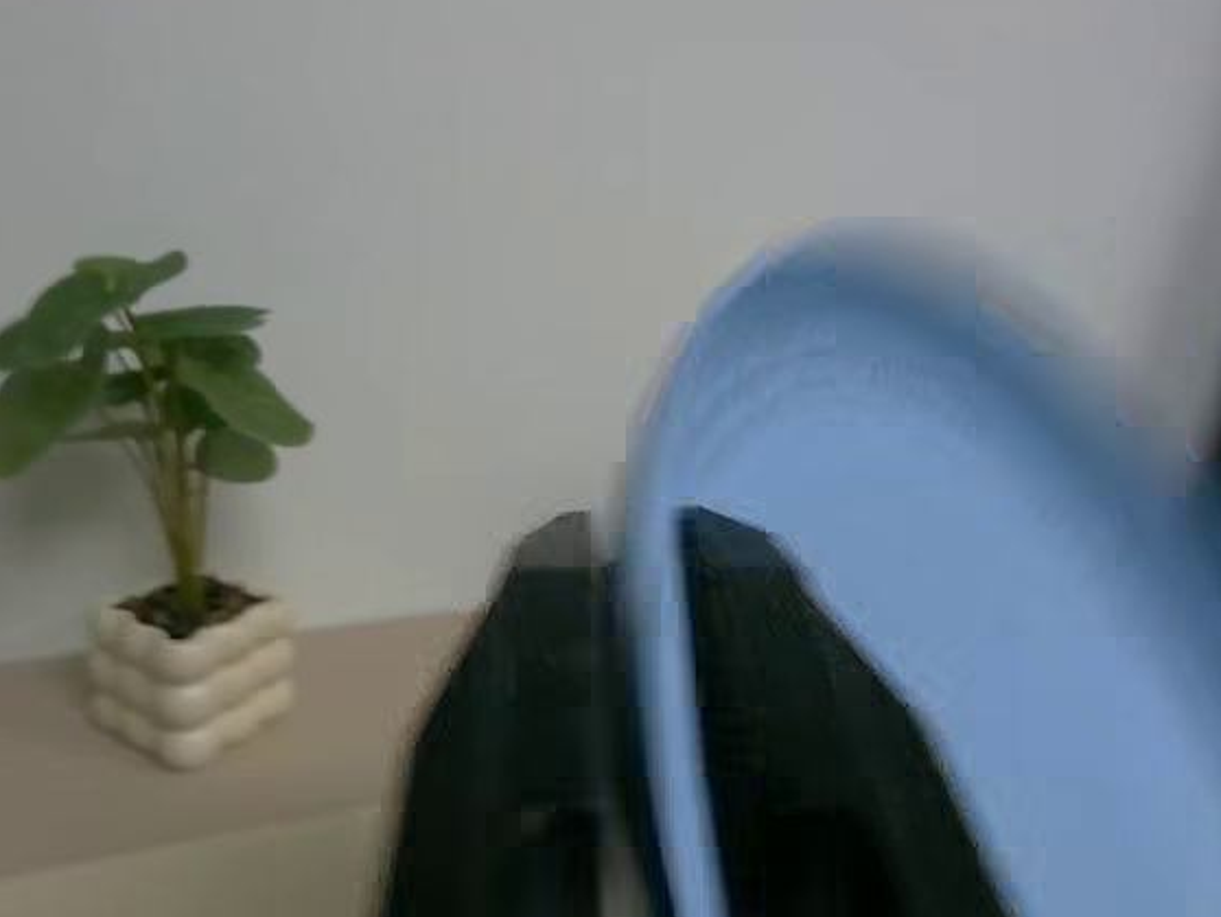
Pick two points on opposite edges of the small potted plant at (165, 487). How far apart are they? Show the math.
Real span ≈ 26.6 cm
Edge pixels: (72, 272), (267, 720)
Apparent span = √((267 - 72)² + (720 - 272)²) = 489 px
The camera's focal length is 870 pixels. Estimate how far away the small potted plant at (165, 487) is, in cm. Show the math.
Distance from the camera = focal length · real span / apparent span = 870 · 26.6 / 489 = 47.3 cm
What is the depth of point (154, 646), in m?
0.456
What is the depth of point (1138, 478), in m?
0.187
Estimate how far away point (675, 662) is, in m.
0.070
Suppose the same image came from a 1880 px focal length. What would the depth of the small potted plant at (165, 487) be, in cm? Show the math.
Distance from the camera = focal length · real span / apparent span = 1880 · 26.6 / 489 = 102.3 cm
